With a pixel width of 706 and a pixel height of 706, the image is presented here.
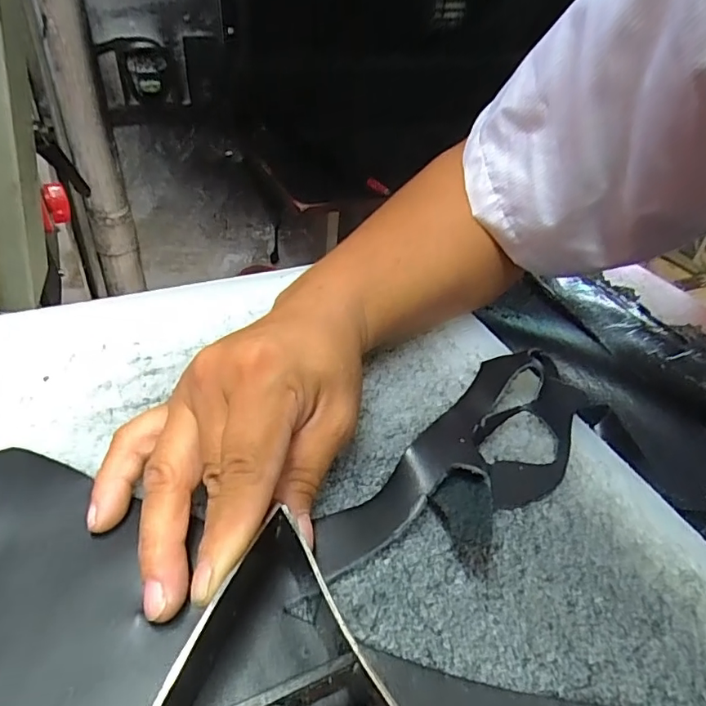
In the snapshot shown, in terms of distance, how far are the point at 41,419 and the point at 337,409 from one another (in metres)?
0.151

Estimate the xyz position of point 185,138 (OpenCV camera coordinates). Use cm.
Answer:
(-45.8, -58.8, 142.1)

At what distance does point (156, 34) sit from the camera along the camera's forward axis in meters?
1.198

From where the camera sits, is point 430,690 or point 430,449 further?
point 430,449

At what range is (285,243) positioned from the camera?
1862 millimetres

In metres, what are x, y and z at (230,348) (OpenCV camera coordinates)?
(-0.047, -0.002, 0.201)

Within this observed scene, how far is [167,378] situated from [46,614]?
127mm

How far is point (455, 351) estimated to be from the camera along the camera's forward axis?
12.65 inches

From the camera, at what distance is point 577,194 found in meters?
0.269

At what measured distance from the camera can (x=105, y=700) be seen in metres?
0.164

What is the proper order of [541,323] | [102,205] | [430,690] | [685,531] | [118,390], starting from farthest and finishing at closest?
[102,205] → [541,323] → [118,390] → [685,531] → [430,690]

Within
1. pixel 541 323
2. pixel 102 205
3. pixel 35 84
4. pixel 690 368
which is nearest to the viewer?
pixel 690 368

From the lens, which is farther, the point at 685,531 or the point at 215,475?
the point at 685,531

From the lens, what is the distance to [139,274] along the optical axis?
1.575 m

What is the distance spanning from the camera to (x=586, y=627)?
0.641 ft

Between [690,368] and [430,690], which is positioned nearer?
[430,690]

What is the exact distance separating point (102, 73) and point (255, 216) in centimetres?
65.0

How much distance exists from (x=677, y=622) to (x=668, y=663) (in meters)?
0.018

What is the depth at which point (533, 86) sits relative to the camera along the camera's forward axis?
10.72 inches

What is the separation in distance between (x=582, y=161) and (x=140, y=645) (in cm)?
28.1

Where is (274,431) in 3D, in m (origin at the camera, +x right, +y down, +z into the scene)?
(-0.029, 0.028, 0.188)

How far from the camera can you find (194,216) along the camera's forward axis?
1630 mm

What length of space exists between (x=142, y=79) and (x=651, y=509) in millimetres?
1390
